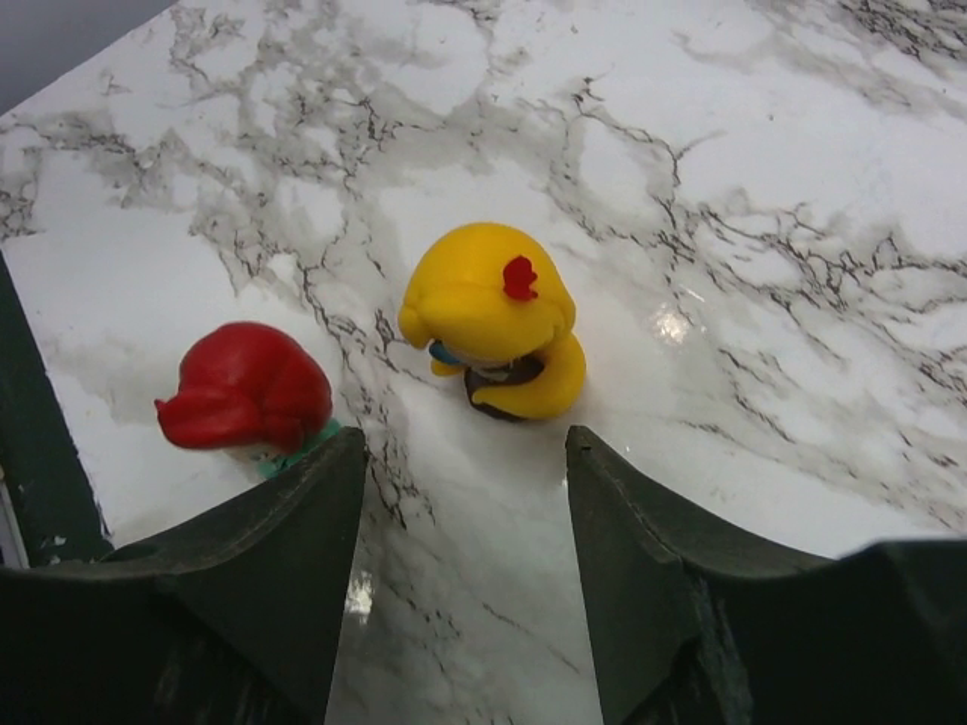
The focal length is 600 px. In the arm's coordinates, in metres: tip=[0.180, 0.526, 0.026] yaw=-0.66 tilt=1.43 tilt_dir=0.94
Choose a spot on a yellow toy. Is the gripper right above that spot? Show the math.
Yellow toy: at (488, 302)
Spot straight below the gripper: (474, 461)
Offset right in the image ~ 0.016 m
Offset up in the image ~ 0.010 m
Image right, in the arm's axes = (cos(yaw), sin(yaw)) = (cos(-0.66), sin(-0.66)) = (0.790, -0.613)
Image up, in the arm's axes = (-sin(yaw), cos(yaw)) = (0.613, 0.790)
Move = offset right * image right + offset up * image up = 0.016 * (0.790, -0.613) + 0.010 * (0.613, 0.790) = (0.019, -0.002) m
Target = tip + move = (0.180, 0.526) + (0.019, -0.002) = (0.199, 0.524) m
Distance to move = sqrt(0.019**2 + (-0.002)**2) = 0.019 m
Lined up (within 0.02 m)? 0.019 < 0.02, so yes
